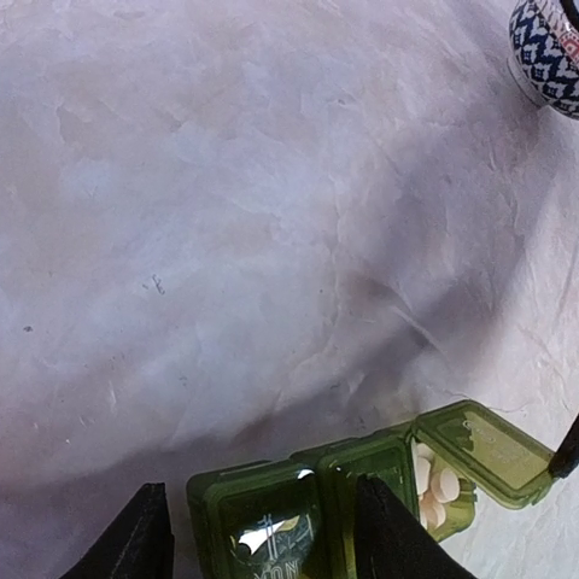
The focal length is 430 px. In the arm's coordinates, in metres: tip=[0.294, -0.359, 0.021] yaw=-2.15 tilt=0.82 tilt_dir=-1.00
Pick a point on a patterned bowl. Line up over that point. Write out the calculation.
Patterned bowl: pixel (556, 69)
Going straight down, the gripper lands at: (261, 500)
Gap right in the image ~ 0.206 m
Gap up in the image ~ 0.213 m
Image right, in the arm's axes = (cos(yaw), sin(yaw)) = (cos(-2.15), sin(-2.15)) = (-0.547, -0.837)
Image up, in the arm's axes = (-sin(yaw), cos(yaw)) = (0.837, -0.547)
Move = gap right * image right + gap up * image up = 0.206 * (-0.547, -0.837) + 0.213 * (0.837, -0.547) = (0.066, -0.289) m
Target = tip + move = (0.294, -0.359) + (0.066, -0.289) = (0.360, -0.648) m
Length of the move = sqrt(0.066**2 + (-0.289)**2) = 0.296 m
Lined up before the move (within 0.02 m)? 0.296 >= 0.02, so no
